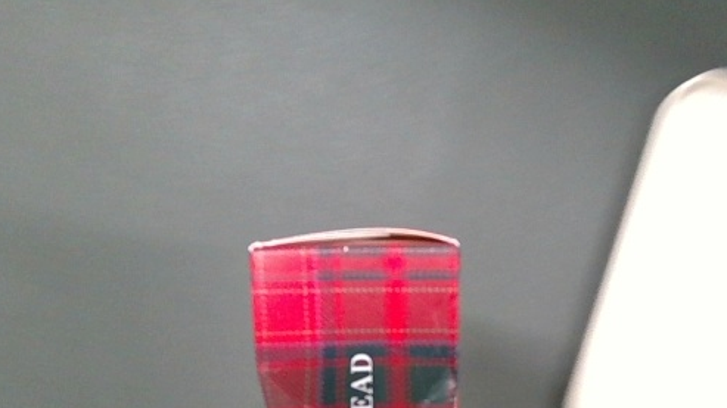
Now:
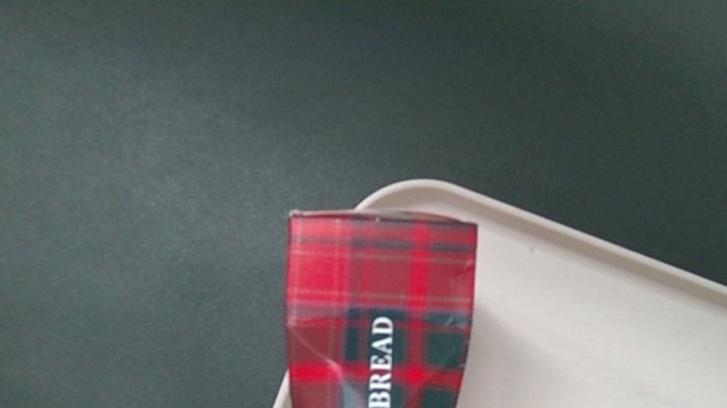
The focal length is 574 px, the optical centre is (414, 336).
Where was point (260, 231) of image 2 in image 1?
[591, 115]
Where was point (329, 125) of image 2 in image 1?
[630, 41]
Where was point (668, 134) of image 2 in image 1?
out of view
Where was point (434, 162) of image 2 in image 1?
[695, 60]
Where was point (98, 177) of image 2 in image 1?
[494, 89]
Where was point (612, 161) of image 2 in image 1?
out of view
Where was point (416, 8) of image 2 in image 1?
out of view
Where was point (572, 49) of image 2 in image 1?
out of view
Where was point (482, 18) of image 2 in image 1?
out of view
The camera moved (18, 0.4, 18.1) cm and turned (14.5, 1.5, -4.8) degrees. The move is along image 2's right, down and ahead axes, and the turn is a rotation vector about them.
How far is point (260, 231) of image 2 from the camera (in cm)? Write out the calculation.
In image 1: (591, 115)
Lens distortion: small
With the camera's turn undone = (591, 115) rotated by (-14.5, -1.5, 4.8) degrees = (576, 285)
Disparity in x = 576 - 260 = 316 px
Pixels from centre = 576 - 414 = 162 px
Depth = (focal length * move right - pixels from centre * move ahead) / disparity = (574 * 18 - 162 * 18.1) / 316 = (10332 - 2932.2) / 316 = 7399.8 / 316 = 23.4 cm
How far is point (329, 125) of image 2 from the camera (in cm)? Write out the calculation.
In image 1: (630, 41)
Lens distortion: small
With the camera's turn undone = (630, 41) rotated by (-14.5, -1.5, 4.8) degrees = (611, 224)
Disparity in x = 611 - 329 = 282 px
Pixels from centre = 611 - 414 = 197 px
Depth = (focal length * move right - pixels from centre * move ahead) / disparity = (574 * 18 - 197 * 18.1) / 282 = (10332 - 3565.7) / 282 = 6766.3 / 282 = 24.0 cm
